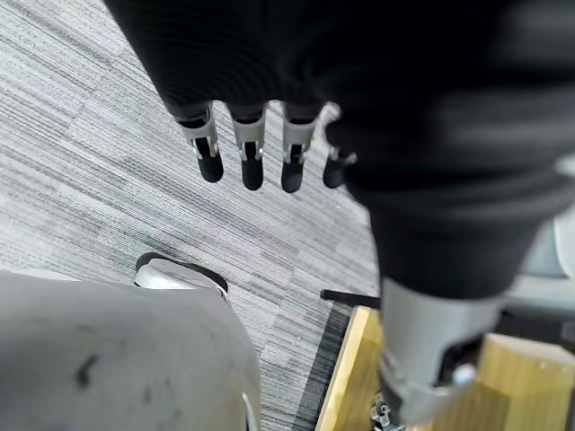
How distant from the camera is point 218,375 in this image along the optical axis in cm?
11.9

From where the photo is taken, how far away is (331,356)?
689 mm

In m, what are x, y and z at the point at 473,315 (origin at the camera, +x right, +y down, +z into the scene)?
(0.036, 0.016, 0.056)

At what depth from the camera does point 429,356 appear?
6.6 cm

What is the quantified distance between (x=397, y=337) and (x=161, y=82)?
0.092 m

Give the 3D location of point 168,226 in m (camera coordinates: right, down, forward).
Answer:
(-0.251, -0.012, 0.559)

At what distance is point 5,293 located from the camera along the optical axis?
8.2cm

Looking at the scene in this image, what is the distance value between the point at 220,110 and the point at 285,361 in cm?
58.2

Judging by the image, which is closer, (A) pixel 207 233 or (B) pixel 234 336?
(B) pixel 234 336

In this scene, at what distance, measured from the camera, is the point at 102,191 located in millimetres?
516

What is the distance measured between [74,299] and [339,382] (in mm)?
577

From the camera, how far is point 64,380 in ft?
0.211

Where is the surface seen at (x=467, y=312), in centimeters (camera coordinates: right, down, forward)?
(3.4, 1.6, 5.5)

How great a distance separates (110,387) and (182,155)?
578 millimetres

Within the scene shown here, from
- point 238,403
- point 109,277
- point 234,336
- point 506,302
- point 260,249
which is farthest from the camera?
point 260,249

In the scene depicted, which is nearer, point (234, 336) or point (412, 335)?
point (412, 335)

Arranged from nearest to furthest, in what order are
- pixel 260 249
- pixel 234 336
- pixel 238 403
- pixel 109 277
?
pixel 238 403
pixel 234 336
pixel 109 277
pixel 260 249

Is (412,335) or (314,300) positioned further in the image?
(314,300)

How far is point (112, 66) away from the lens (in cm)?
53.9

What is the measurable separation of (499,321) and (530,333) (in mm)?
37

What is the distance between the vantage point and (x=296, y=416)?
0.639m

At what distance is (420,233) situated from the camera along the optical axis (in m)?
0.047

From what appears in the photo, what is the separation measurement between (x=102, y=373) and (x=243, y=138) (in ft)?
0.386
